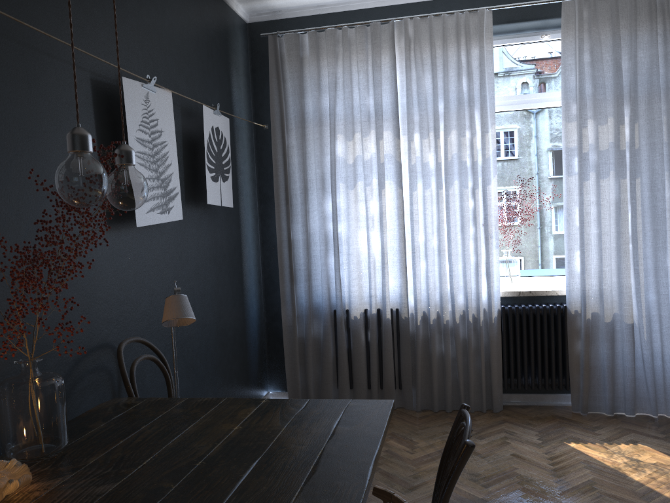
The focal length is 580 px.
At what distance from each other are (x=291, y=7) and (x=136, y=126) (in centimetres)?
219

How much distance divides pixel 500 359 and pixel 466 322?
0.35 meters

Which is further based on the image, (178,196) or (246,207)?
(246,207)

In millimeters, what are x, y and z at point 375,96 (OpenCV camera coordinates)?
(284, -1159, 4100)

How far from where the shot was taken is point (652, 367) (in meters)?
3.82

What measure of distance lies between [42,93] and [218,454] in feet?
4.87

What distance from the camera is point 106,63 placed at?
2.58 meters

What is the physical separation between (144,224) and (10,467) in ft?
4.45

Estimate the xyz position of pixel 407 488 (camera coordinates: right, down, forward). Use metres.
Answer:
(0.37, 1.17, 2.98)

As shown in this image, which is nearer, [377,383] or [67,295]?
[67,295]

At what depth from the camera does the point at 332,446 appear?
66.1 inches

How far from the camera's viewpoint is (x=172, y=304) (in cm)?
200

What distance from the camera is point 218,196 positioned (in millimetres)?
3501

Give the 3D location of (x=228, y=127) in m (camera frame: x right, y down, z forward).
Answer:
(-0.68, -0.85, 3.70)

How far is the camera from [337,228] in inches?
167

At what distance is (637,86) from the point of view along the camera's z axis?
377cm

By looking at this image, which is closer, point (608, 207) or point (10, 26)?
point (10, 26)

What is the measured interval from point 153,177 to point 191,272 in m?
0.74

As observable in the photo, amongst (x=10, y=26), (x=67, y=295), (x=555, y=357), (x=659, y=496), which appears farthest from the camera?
(x=555, y=357)

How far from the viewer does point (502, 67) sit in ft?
14.1

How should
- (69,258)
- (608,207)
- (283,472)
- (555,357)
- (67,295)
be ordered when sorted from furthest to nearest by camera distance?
(555,357), (608,207), (67,295), (69,258), (283,472)

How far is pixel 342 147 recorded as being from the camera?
4.22 meters

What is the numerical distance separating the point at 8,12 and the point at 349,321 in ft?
9.53
